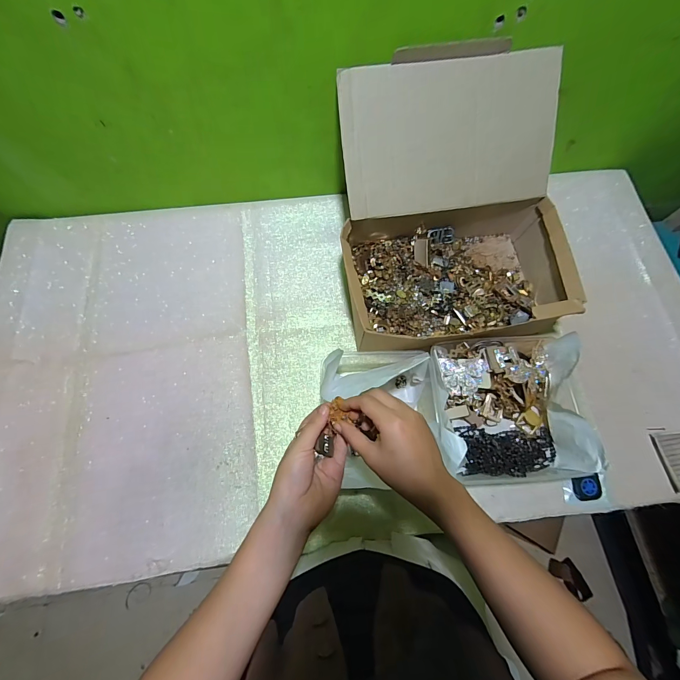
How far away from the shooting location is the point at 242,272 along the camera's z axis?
1.924ft

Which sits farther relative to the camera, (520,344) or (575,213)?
(575,213)

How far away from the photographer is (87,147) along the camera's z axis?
1.656 ft

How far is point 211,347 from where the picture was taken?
537 mm

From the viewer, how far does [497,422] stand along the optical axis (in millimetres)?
504

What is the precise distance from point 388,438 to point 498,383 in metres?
0.264

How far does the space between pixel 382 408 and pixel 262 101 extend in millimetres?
458

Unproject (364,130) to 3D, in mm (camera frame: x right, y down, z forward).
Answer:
(34, -299, 467)

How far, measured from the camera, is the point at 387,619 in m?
0.272

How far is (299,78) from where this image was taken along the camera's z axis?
44.2cm

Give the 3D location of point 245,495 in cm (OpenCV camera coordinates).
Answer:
(-13.5, 22.3, 46.8)

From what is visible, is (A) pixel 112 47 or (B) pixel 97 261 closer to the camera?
(A) pixel 112 47

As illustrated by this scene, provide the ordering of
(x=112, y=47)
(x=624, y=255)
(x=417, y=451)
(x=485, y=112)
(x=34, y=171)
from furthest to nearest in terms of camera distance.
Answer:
(x=624, y=255) → (x=34, y=171) → (x=485, y=112) → (x=112, y=47) → (x=417, y=451)

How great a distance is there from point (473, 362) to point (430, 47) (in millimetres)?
421

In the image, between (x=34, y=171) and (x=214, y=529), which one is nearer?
(x=214, y=529)

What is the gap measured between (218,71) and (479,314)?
0.501 meters

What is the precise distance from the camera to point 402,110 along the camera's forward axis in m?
0.470

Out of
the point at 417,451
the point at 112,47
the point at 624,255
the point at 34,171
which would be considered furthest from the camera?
the point at 624,255

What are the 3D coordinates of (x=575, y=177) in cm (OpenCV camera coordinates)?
(45.9, -31.6, 63.8)

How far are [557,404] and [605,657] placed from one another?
27.0cm

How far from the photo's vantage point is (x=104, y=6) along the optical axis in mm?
353

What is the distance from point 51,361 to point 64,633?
1.041 m

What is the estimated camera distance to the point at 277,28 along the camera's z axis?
1.294 feet
